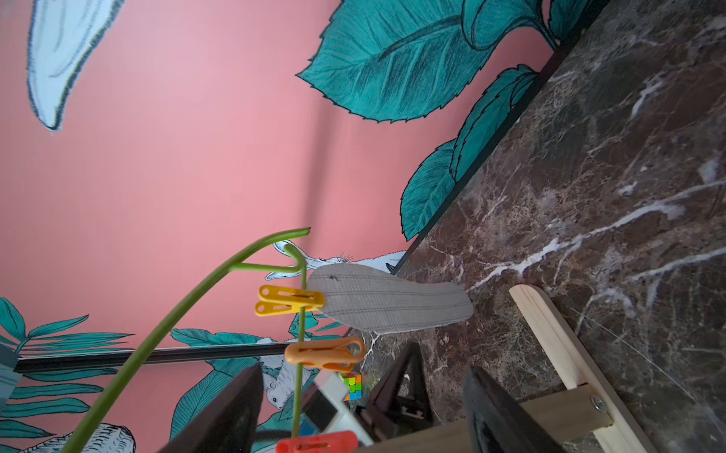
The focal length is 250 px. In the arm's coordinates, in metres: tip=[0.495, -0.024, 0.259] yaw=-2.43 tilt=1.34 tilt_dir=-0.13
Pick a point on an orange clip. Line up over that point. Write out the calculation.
Orange clip: at (329, 354)
Spot straight below the gripper: (703, 361)
Offset right in the picture ≈ -0.109 m
Offset up in the picture ≈ -0.001 m
Picture right, in the arm's axes = (cos(yaw), sin(yaw)) = (cos(-2.43), sin(-2.43)) = (-0.757, -0.653)
Picture up, in the arm's axes = (-sin(yaw), cos(yaw)) = (0.653, -0.757)
Move = offset right × picture right + offset up × picture up = -0.109 × (-0.757, -0.653) + (-0.001) × (0.653, -0.757) = (0.082, 0.072) m
Target = tip + move = (0.495, -0.024) + (0.082, 0.072) = (0.577, 0.048) m
Distance to move = √(0.082² + 0.072²) = 0.109 m
Lined up before the move (within 0.02 m)? 0.109 ≥ 0.02, so no
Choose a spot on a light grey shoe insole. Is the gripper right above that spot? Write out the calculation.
Light grey shoe insole: at (376, 302)
Spot straight below the gripper: (703, 361)
Offset right in the picture ≈ -0.144 m
Offset up in the picture ≈ 0.041 m
Picture right, in the arm's axes = (cos(yaw), sin(yaw)) = (cos(-2.43), sin(-2.43)) = (-0.757, -0.653)
Picture up, in the arm's axes = (-sin(yaw), cos(yaw)) = (0.653, -0.757)
Move = offset right × picture right + offset up × picture up = -0.144 × (-0.757, -0.653) + 0.041 × (0.653, -0.757) = (0.136, 0.063) m
Target = tip + move = (0.495, -0.024) + (0.136, 0.063) = (0.631, 0.039) m
Distance to move = √(0.136² + 0.063²) = 0.150 m
Lined up (within 0.02 m)? 0.150 ≥ 0.02, so no
